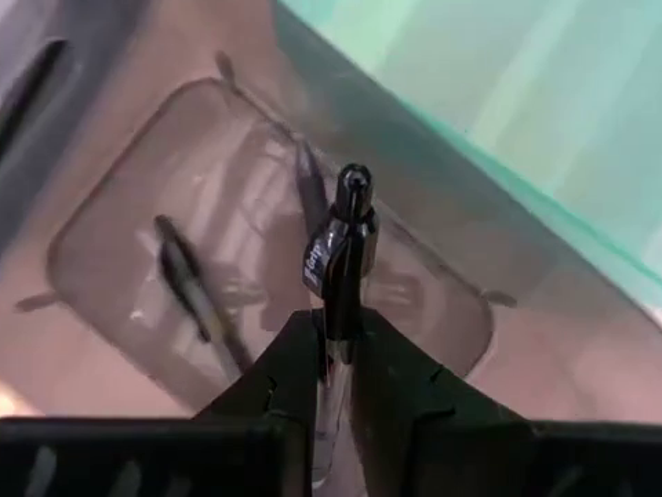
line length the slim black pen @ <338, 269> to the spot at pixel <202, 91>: 5.2 in
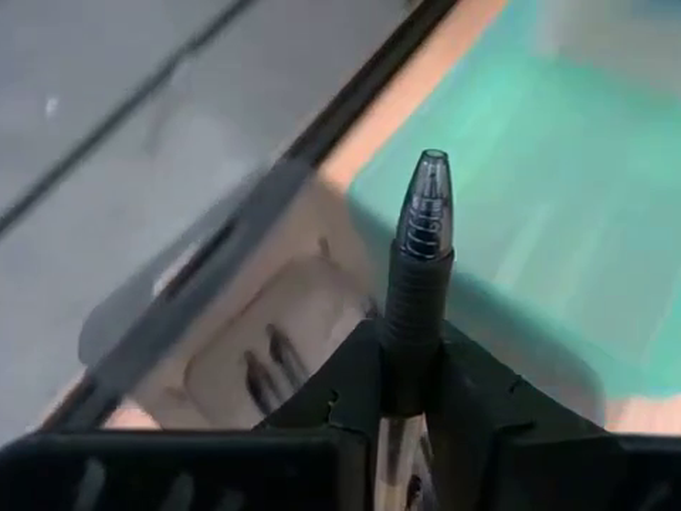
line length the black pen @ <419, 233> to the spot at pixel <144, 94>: 51.3 in
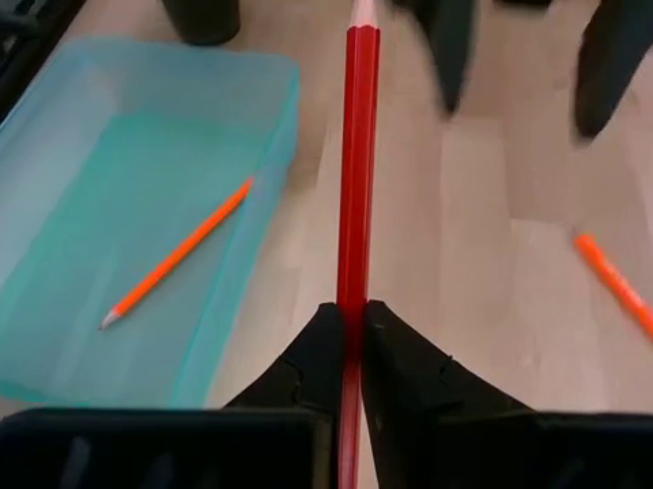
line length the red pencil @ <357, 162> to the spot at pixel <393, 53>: 13.8 in
